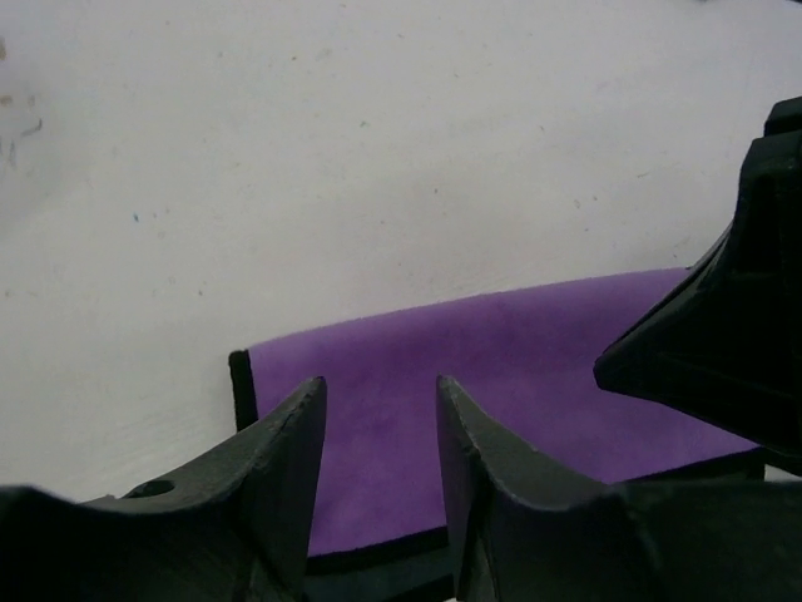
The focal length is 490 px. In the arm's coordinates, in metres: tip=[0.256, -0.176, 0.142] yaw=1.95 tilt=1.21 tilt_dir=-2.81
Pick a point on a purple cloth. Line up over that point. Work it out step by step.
Purple cloth: pixel (521, 350)
Spot straight below the gripper: (363, 431)
Error right in the image ≈ 0.091 m
Error up in the image ≈ 0.047 m
Image right, in the arm's axes = (cos(yaw), sin(yaw)) = (cos(1.95), sin(1.95)) = (-0.370, 0.929)
Image up, in the arm's axes = (-sin(yaw), cos(yaw)) = (-0.929, -0.370)
Move = error right · image right + error up · image up = 0.091 · (-0.370, 0.929) + 0.047 · (-0.929, -0.370) = (-0.077, 0.067) m
Goal = tip + move = (0.256, -0.176) + (-0.077, 0.067) = (0.179, -0.109) m
Length of the move = √((-0.077)² + 0.067²) = 0.102 m
Lined up before the move (within 0.02 m)? 0.102 ≥ 0.02, so no
